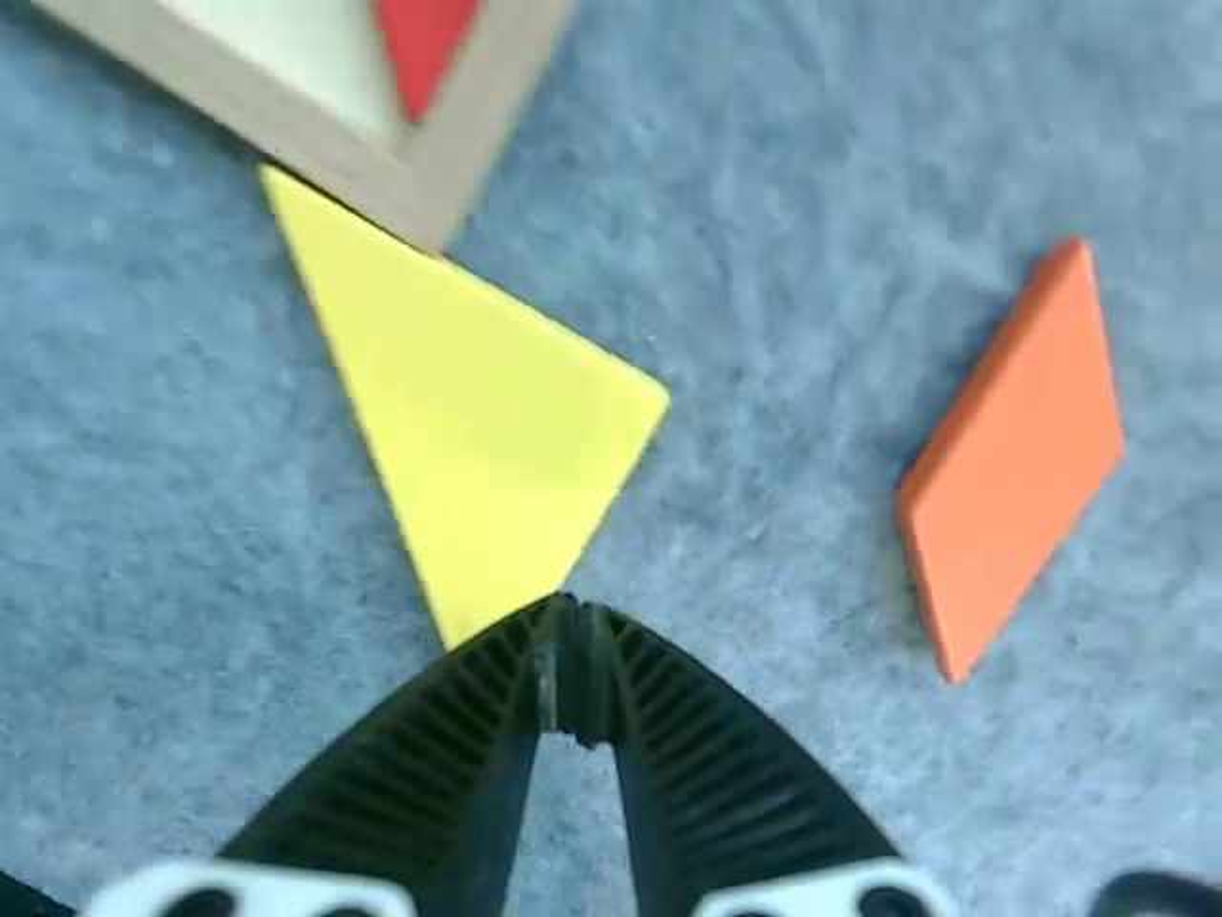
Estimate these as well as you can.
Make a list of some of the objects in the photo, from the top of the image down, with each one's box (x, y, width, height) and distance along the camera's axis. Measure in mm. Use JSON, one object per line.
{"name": "wooden tray", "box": [32, 0, 541, 252], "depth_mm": 124}
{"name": "yellow triangle block", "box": [262, 166, 406, 482], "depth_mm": 138}
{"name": "orange parallelogram block", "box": [897, 239, 226, 441], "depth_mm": 134}

